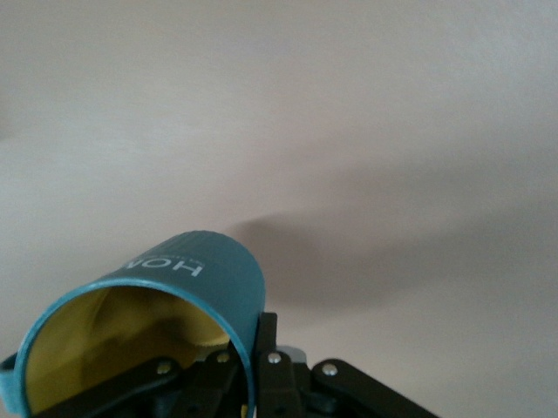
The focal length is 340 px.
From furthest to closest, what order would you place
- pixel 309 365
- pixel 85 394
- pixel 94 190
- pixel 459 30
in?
pixel 309 365 → pixel 94 190 → pixel 459 30 → pixel 85 394

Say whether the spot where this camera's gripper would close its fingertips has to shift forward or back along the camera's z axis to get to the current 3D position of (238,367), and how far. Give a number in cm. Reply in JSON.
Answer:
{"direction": "back", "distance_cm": 4.8}

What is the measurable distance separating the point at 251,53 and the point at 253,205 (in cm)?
11.4

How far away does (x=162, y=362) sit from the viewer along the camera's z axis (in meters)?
0.112

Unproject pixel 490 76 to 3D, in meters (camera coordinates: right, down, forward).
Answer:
(0.153, -0.098, 0.244)

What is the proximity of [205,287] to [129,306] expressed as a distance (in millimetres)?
79

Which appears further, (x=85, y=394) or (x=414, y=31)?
(x=414, y=31)

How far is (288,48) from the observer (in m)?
0.246

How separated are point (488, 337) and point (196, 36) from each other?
0.337 m

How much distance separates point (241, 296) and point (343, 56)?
19.4cm

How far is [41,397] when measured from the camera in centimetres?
11.8

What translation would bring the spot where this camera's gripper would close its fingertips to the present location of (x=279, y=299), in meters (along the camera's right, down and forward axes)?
(0.009, 0.015, 0.119)

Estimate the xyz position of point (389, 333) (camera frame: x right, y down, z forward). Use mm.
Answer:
(92, 105, 285)

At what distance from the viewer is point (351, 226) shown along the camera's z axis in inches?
10.60

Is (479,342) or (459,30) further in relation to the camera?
(479,342)

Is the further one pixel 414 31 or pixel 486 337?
pixel 486 337

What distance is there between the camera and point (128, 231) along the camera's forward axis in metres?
0.277

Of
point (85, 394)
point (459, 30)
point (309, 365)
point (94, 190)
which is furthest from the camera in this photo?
point (309, 365)

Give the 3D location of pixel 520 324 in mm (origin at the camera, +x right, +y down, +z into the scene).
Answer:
(200, 95, 279)

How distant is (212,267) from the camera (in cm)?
13.5

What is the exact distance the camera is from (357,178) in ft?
0.859

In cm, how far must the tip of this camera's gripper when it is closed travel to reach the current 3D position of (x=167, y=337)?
6.0

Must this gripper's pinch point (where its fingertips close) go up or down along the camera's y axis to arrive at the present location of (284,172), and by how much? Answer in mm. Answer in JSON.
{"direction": "up", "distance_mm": 89}

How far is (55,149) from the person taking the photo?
267 mm

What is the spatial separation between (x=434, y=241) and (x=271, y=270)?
0.437 ft

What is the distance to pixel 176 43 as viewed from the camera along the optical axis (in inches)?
9.79

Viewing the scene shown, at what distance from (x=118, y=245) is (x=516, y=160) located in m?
0.323
